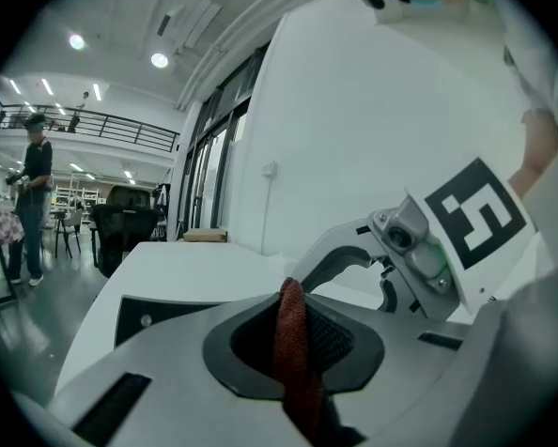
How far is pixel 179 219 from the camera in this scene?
324.0 centimetres

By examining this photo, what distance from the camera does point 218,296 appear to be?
29.9cm

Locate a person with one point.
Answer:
[31, 205]

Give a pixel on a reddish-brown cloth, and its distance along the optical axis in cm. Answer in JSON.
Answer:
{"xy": [292, 340], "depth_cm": 6.7}

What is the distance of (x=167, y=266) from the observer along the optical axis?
1.313 feet

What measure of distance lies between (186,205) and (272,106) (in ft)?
9.262

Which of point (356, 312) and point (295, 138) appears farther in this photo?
point (295, 138)

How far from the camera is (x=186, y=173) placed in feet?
10.640

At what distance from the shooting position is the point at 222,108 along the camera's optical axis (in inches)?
96.33

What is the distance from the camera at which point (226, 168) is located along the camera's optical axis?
1.882 m

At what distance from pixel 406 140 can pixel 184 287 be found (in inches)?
33.11

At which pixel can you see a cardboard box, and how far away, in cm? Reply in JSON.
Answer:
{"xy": [204, 235], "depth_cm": 92.9}

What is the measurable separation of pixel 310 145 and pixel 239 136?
159.3 cm

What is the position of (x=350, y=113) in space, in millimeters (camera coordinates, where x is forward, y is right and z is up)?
(503, 319, 504)

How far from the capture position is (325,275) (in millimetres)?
136

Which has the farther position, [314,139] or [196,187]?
[196,187]

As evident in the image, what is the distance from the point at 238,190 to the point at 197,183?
6.290 feet

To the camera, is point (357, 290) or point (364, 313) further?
point (357, 290)

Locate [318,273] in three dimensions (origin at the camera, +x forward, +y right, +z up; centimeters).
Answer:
(12.8, 3.8, -4.8)

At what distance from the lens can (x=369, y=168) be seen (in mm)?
456
